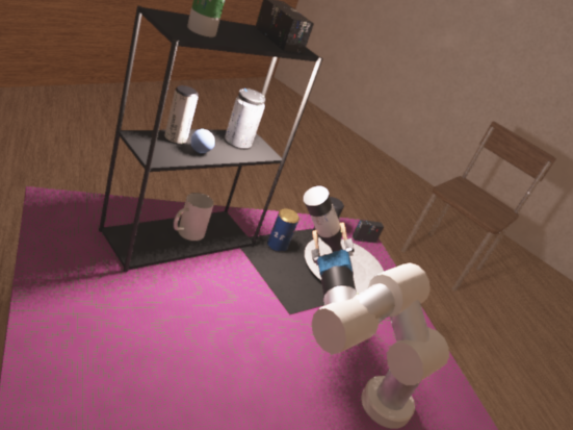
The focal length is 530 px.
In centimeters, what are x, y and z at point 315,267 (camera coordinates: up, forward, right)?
(-15.8, 160.2, 8.9)

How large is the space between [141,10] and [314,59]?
39.8 cm

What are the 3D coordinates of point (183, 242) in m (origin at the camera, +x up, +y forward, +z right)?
(-0.076, 1.509, -0.284)

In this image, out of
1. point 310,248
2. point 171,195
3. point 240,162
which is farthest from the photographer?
point 171,195

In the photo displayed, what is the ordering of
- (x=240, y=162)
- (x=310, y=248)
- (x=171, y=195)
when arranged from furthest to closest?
(x=171, y=195)
(x=310, y=248)
(x=240, y=162)

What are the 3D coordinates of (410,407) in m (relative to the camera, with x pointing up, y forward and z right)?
(-0.458, 1.234, 0.294)

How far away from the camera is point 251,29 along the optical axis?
4.216 feet

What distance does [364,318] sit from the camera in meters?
1.081

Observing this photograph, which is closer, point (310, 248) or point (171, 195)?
point (310, 248)

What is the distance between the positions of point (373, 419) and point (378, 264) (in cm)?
59.2

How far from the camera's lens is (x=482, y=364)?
8.327ft

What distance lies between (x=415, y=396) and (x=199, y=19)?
3.342 feet

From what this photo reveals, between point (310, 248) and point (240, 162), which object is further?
point (310, 248)

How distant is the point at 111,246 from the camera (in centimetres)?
141.7

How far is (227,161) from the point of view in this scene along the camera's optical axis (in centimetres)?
134.2

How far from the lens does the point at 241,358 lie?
4.104 feet

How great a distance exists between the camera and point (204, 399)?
1.133m

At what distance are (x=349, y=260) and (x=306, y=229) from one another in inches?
22.80

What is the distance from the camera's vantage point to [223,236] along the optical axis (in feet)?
5.196

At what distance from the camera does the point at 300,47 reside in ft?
4.108

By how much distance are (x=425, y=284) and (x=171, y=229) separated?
746 millimetres

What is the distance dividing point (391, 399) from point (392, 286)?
0.917 ft
